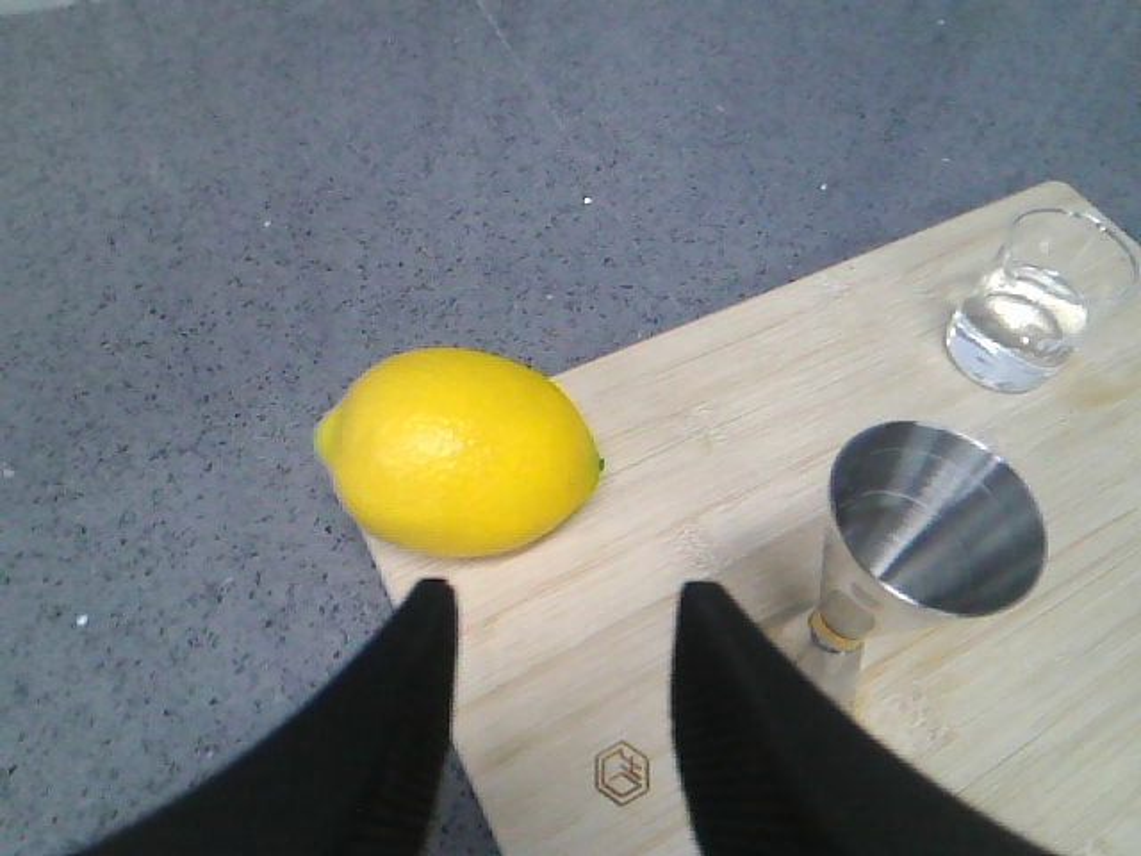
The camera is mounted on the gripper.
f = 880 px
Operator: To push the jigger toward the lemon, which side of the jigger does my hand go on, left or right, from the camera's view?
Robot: Right
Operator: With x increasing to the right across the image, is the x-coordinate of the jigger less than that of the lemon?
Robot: No
